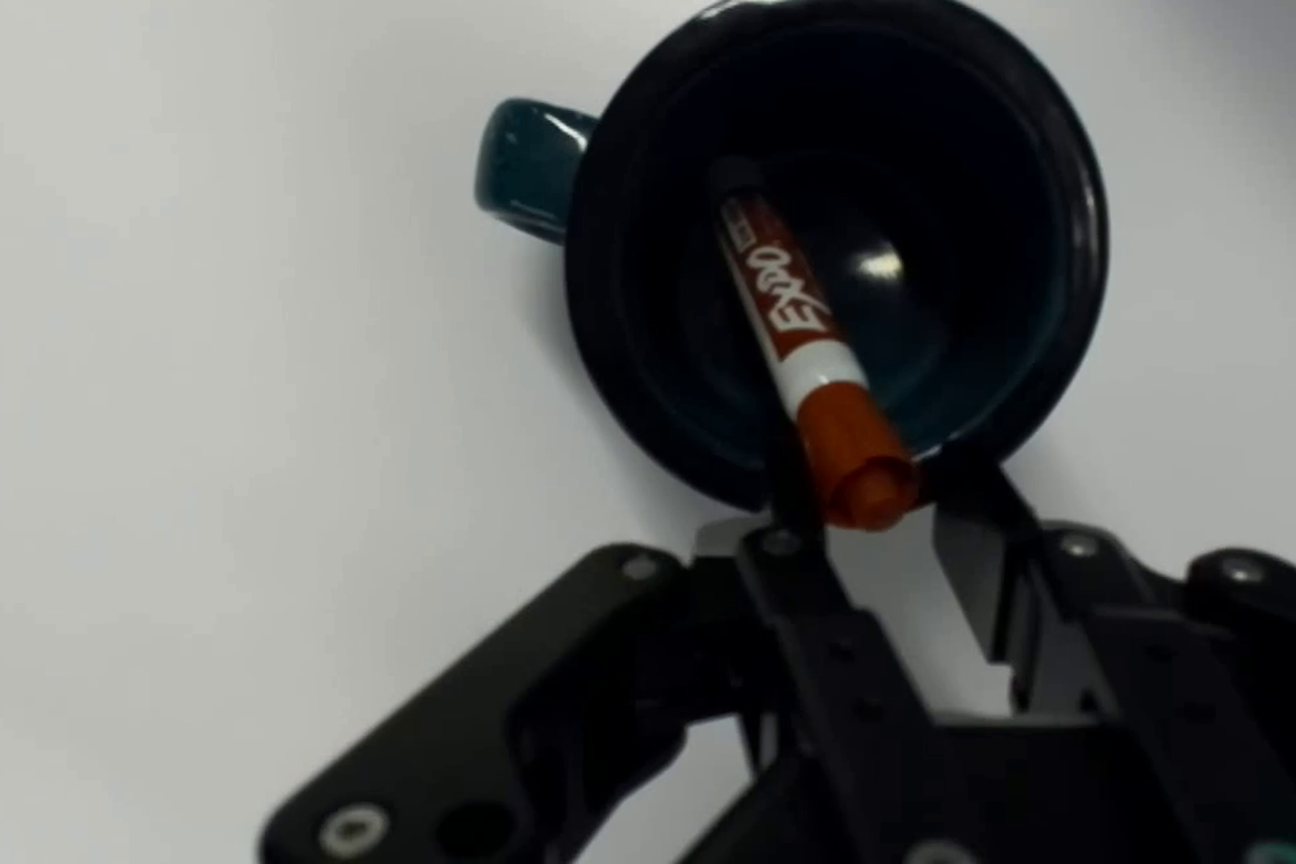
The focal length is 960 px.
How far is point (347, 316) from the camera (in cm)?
27.8
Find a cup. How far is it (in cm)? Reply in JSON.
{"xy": [846, 78], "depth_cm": 20.1}
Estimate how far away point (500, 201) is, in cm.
20.5
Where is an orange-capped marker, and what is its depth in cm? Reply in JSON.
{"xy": [864, 470], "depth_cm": 16.2}
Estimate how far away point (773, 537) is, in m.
0.13
